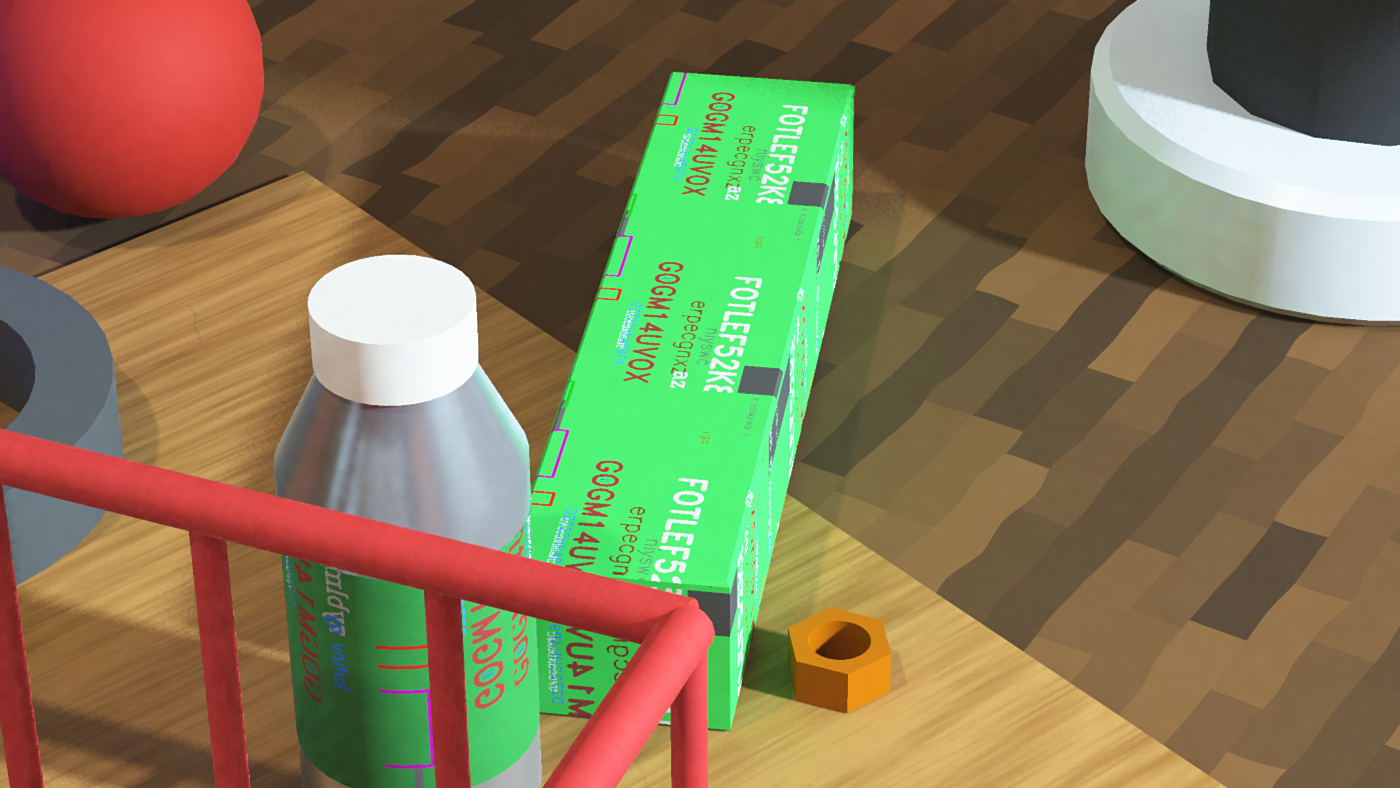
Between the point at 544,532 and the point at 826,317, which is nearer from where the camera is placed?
the point at 544,532

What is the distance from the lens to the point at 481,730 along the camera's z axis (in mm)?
680

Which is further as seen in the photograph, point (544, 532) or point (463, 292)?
point (544, 532)

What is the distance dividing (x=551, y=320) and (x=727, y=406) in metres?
0.111

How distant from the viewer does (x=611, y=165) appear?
914mm

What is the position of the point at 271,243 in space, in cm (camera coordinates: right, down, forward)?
(-10.4, -3.7, 87.8)

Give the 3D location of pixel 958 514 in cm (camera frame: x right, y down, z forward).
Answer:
(5.6, 2.6, 78.8)

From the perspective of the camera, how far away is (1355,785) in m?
0.712

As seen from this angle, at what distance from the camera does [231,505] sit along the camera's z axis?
0.621 metres

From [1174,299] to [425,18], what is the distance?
236 mm

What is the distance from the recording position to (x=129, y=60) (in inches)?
33.26

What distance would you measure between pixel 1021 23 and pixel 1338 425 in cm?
20.0

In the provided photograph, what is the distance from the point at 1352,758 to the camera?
28.30 inches

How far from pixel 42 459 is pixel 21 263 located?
0.252 meters

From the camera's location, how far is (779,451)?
2.524 ft

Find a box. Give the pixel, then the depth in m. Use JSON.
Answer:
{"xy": [697, 370], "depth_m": 0.764}

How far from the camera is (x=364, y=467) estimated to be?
2.124 ft

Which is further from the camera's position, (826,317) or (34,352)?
(826,317)
